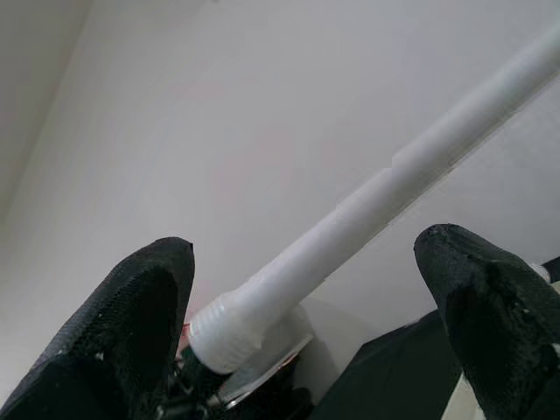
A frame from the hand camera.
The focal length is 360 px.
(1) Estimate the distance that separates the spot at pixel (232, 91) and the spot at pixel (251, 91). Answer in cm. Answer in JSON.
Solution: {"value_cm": 5.4}
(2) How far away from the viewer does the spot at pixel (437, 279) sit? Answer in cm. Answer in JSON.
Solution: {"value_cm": 8.7}
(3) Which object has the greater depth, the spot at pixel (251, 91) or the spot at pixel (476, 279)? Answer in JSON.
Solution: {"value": "spot at pixel (251, 91)"}
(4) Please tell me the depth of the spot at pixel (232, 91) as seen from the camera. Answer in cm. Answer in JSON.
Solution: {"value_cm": 89.3}
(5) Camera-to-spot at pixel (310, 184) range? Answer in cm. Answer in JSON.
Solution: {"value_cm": 82.8}
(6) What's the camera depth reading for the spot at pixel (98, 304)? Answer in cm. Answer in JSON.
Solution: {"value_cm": 6.4}
